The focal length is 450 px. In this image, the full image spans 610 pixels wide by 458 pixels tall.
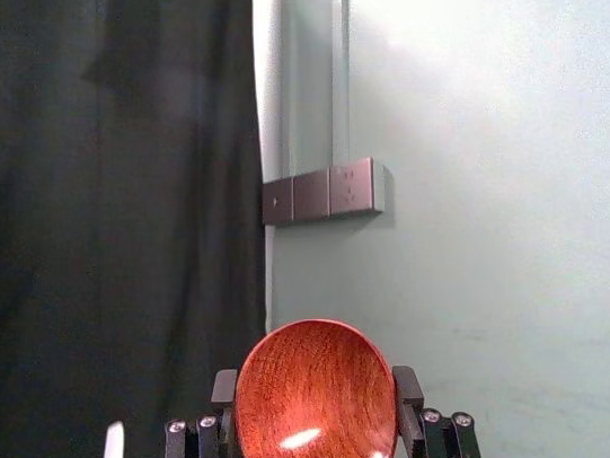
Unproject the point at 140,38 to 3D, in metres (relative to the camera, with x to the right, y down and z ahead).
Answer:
(-0.290, -0.335, 0.760)

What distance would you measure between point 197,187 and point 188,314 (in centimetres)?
22.8

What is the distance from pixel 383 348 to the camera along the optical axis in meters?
0.724

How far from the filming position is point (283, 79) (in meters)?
0.873

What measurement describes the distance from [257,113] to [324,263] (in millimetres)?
323

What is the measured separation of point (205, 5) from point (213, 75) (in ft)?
0.457

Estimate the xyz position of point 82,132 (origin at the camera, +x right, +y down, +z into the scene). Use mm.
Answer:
(-357, -155, 693)

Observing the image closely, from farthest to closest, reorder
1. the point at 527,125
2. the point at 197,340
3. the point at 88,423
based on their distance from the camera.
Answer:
the point at 197,340
the point at 88,423
the point at 527,125

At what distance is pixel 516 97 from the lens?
0.608 meters

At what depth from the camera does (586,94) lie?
21.93 inches

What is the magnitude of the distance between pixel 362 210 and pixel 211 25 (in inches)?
18.60

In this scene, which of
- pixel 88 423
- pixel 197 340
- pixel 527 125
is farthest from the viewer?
pixel 197 340

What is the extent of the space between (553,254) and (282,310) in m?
0.484

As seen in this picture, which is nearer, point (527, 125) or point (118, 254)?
point (527, 125)

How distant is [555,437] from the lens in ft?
1.849

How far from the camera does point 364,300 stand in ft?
2.466

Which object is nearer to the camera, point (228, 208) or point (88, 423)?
point (88, 423)

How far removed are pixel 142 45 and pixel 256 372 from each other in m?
0.758

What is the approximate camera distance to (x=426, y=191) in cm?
68.8

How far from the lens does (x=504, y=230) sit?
0.612m

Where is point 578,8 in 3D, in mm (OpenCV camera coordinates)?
(344, -278, 565)

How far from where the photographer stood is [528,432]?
0.583 m

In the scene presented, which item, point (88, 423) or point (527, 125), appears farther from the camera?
point (88, 423)
